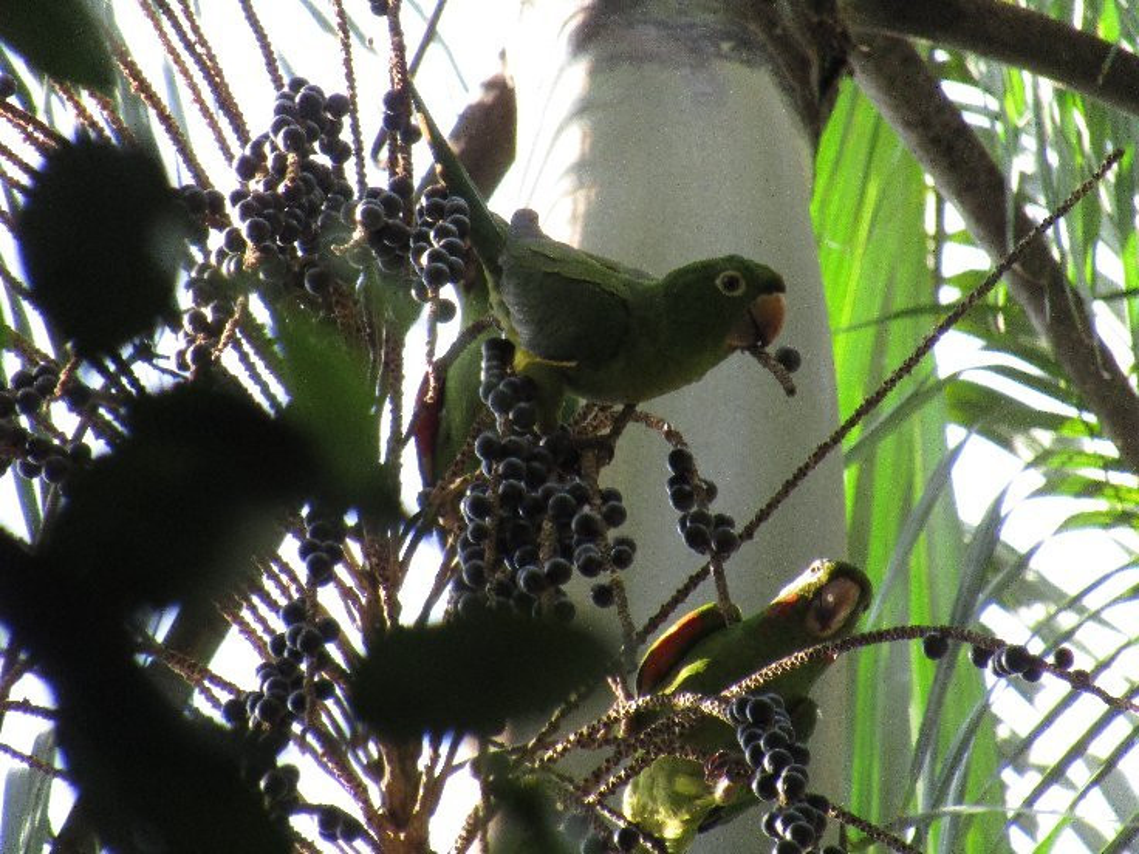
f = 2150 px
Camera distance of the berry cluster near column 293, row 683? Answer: 4.8 ft
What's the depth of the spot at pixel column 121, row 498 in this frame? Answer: 3.1 ft
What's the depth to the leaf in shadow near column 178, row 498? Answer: 3.1 ft
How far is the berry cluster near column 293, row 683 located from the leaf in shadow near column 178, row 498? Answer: 1.8 ft
